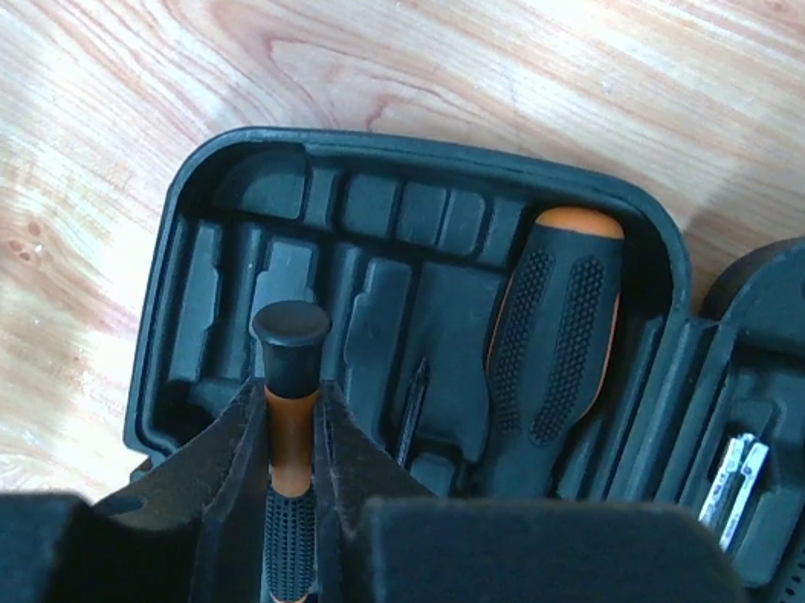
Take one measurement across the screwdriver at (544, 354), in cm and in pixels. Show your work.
Physical size ≈ 3.0 cm
Endpoints: (492, 340), (604, 370)
Size in the image = √((604 − 492)² + (370 − 340)²) = 116 px
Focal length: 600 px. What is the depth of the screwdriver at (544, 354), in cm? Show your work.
Distance from the camera = focal length × physical size / size in the image = 600 × 3.0 / 116 = 15.5 cm
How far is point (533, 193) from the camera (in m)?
0.158
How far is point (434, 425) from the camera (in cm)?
17.8
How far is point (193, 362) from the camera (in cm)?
18.9
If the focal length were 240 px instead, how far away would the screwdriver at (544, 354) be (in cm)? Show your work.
Distance from the camera = focal length × physical size / size in the image = 240 × 3.0 / 116 = 6.2 cm
